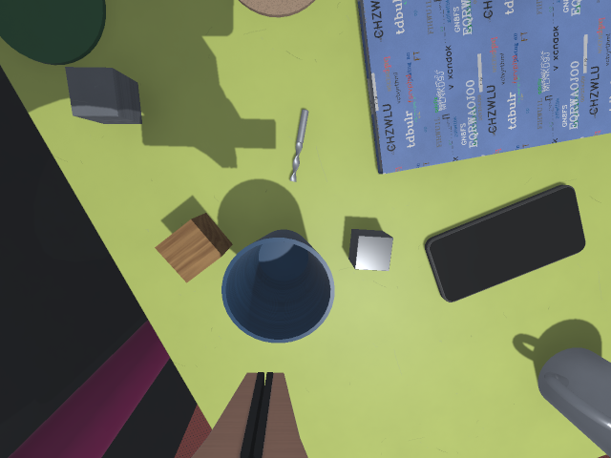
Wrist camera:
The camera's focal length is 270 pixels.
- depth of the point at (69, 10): 22.7cm
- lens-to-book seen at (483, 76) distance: 23.9cm
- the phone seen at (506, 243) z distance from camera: 27.7cm
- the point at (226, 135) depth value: 25.4cm
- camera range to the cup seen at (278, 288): 26.5cm
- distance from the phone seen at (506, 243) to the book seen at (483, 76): 16.0cm
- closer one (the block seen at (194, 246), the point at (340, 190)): the block seen at (194, 246)
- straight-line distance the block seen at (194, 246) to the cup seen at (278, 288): 8.7cm
